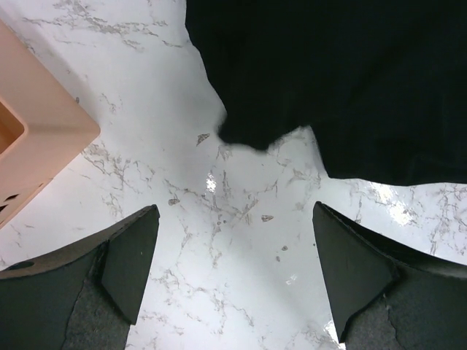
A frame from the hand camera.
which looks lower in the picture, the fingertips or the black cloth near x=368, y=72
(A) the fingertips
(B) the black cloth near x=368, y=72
A

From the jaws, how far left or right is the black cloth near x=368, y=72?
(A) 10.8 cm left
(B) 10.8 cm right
B

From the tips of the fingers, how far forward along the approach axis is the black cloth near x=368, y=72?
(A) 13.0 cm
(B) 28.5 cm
A

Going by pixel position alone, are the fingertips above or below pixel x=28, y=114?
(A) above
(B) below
B

